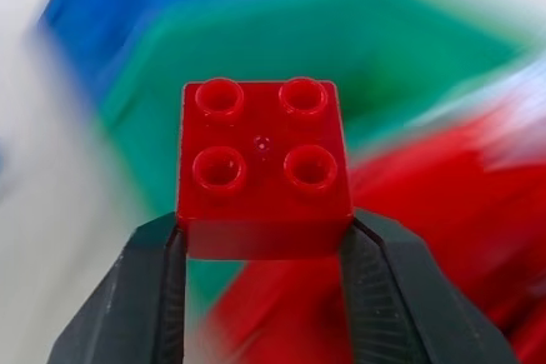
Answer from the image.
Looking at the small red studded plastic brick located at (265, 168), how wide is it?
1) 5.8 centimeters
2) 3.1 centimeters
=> 2) 3.1 centimeters
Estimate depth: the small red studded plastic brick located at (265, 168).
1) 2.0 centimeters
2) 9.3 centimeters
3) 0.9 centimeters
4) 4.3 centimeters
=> 2) 9.3 centimeters
